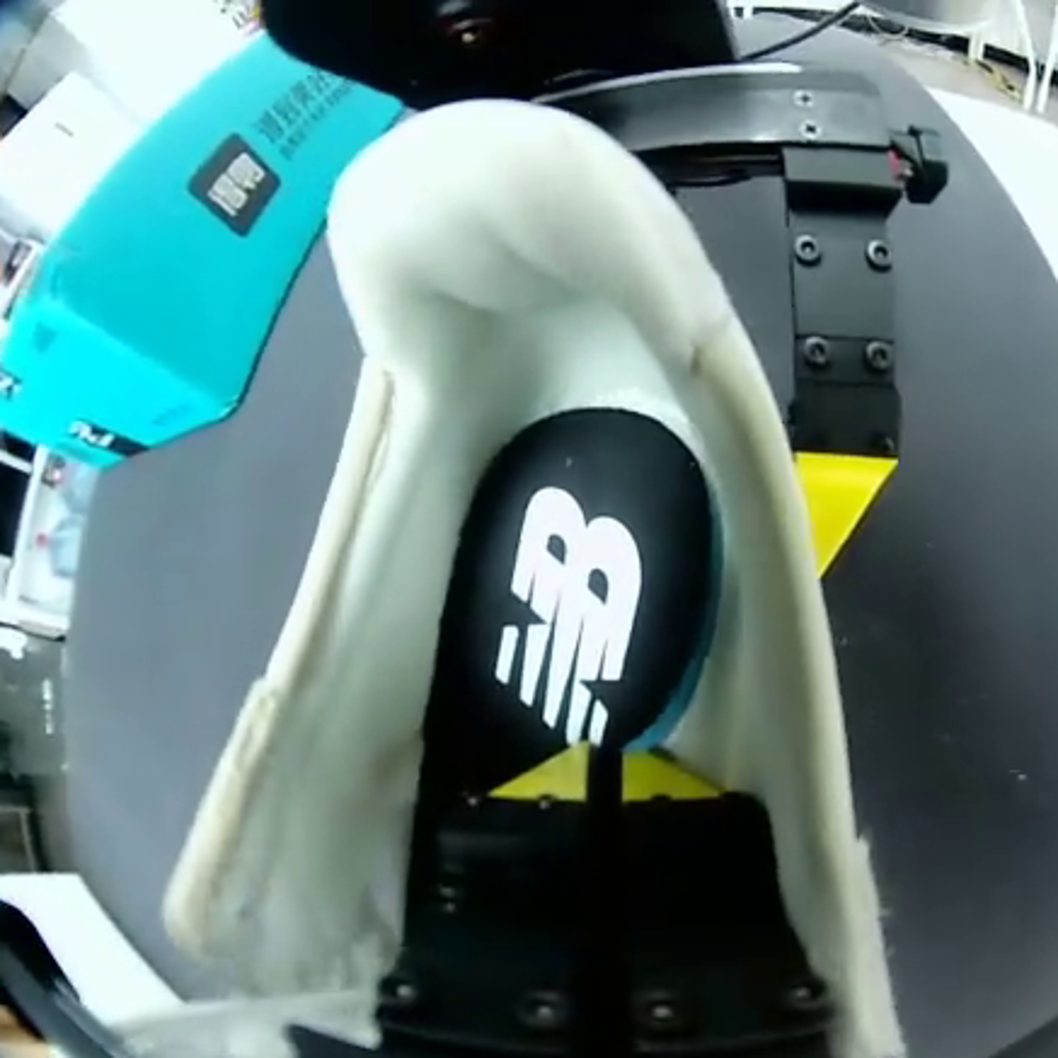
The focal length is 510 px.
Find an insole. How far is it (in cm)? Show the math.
Location: (579, 604)
Edge pixels: (452, 587), (710, 629)
Apparent size = √((710 − 452)² + (629 − 587)²) = 261 px
Actual size ≈ 5.5 cm
Distance from the camera = focal length × actual size / apparent size = 510 × 5.5 / 261 = 10.7 cm
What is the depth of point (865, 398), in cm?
8.1
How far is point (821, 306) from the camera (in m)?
0.080
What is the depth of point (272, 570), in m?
0.186
